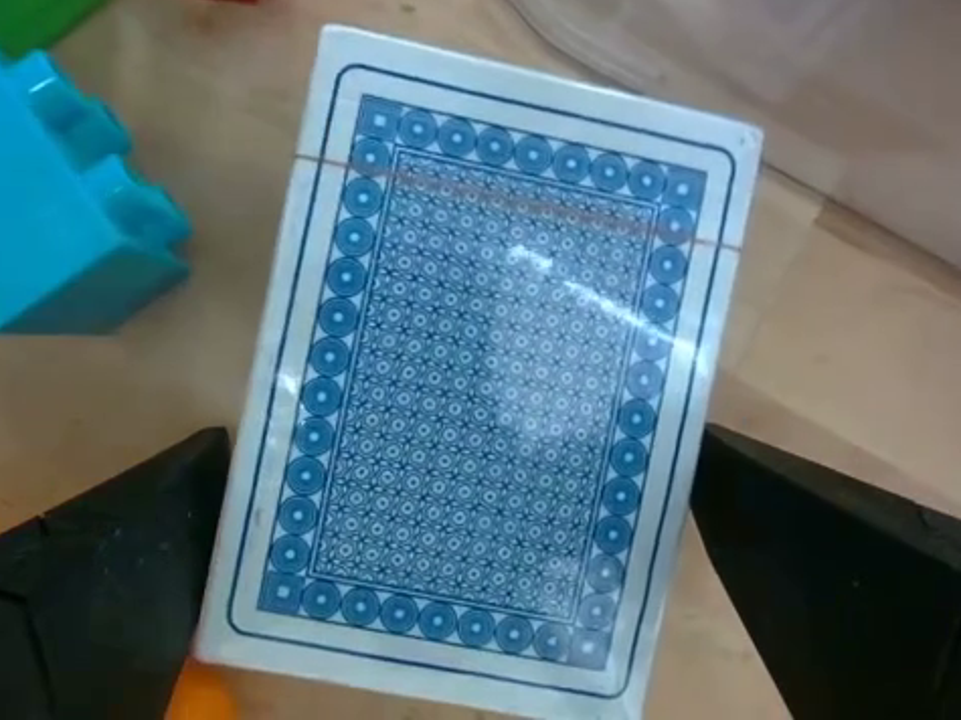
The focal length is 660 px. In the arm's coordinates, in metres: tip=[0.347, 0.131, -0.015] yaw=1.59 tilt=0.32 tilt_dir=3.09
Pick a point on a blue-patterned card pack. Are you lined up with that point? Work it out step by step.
Blue-patterned card pack: at (488, 377)
Where the gripper would land: (476, 465)
Error right in the image ≈ -0.001 m
Error up in the image ≈ 0.016 m
Image right, in the arm's axes = (cos(yaw), sin(yaw)) = (cos(1.59), sin(1.59)) = (-0.019, 1.000)
Image up, in the arm's axes = (-sin(yaw), cos(yaw)) = (-1.000, -0.019)
Move = error right × image right + error up × image up = -0.001 × (-0.019, 1.000) + 0.016 × (-1.000, -0.019) = (-0.016, -0.001) m
Target = tip + move = (0.347, 0.131) + (-0.016, -0.001) = (0.331, 0.130) m
Distance to move = √((-0.016)² + (-0.001)²) = 0.016 m
Lined up (within 0.02 m)? 0.016 < 0.02, so yes
